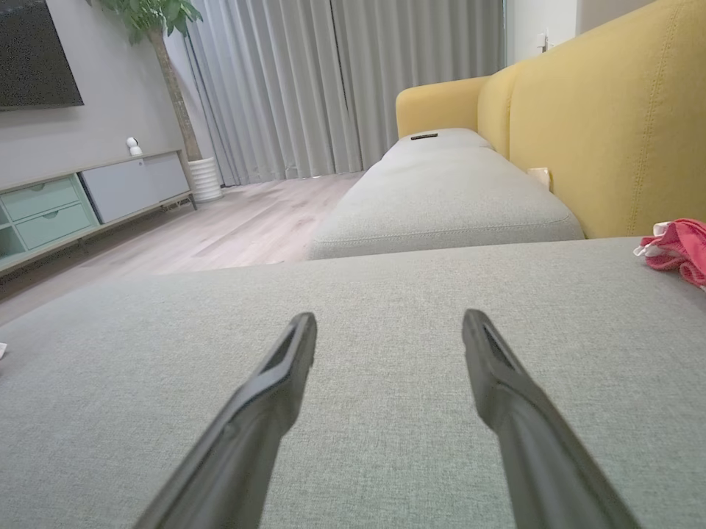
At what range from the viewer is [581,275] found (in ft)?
1.138

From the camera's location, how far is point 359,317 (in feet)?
1.096

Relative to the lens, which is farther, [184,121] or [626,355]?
[184,121]

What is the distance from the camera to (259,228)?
233.5 centimetres

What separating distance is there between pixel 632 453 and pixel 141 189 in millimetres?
3069

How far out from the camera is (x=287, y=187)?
3689 mm

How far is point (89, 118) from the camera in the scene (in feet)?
9.090

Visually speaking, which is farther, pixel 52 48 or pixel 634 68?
pixel 52 48

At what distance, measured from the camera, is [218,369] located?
0.995 ft

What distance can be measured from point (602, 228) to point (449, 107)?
238.0cm

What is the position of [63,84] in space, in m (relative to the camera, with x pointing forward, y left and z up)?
(2.521, 1.874, 1.165)

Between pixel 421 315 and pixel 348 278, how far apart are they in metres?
0.134

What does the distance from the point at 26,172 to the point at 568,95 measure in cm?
288.9

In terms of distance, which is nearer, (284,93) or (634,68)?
(634,68)

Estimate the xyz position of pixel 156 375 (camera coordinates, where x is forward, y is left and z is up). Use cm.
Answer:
(31.4, 16.7, -9.5)

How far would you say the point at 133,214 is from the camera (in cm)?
261.3

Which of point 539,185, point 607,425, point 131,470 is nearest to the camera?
point 607,425

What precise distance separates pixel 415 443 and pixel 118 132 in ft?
11.622

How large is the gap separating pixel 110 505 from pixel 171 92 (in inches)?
150.20

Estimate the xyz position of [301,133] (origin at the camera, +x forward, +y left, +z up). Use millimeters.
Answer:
(3971, 525, 1370)

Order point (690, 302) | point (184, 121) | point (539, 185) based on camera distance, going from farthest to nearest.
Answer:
point (184, 121) → point (539, 185) → point (690, 302)

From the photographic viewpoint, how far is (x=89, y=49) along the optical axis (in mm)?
2813

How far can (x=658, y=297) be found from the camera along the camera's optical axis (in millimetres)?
288
